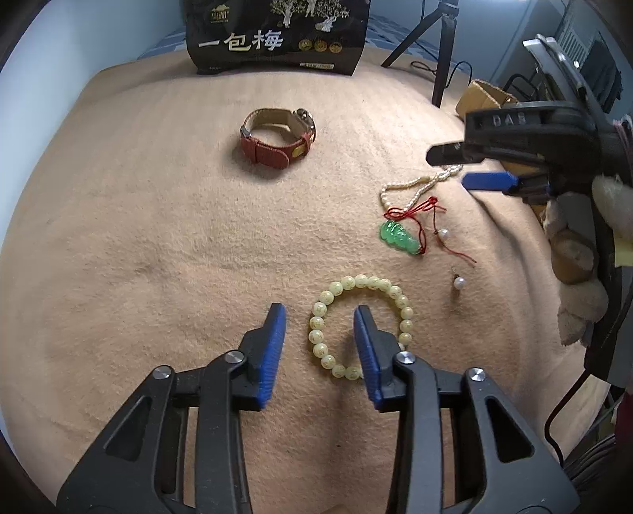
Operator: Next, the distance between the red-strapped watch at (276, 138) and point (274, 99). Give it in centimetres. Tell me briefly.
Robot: Best guess: 7.1 centimetres.
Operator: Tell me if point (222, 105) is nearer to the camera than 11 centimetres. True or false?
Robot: false
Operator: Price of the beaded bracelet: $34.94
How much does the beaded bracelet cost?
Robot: The beaded bracelet costs $34.94.
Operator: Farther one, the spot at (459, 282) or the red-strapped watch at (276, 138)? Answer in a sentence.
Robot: The red-strapped watch is more distant.
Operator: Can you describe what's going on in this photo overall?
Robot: A gripper with two blue-tipped jaws reaches over a surface covered in soft tan fabric, where a watch, a beaded bracelet and a beaded strand with a pendant are laid out. A black package with Chinese writing stands at the back, and a second dark gripper comes in from the right, with what looks like a gloved hand beside it.
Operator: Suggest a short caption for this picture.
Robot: Robot gripper reaching over jewellery and a watch
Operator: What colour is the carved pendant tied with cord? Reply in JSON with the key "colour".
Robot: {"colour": "green"}
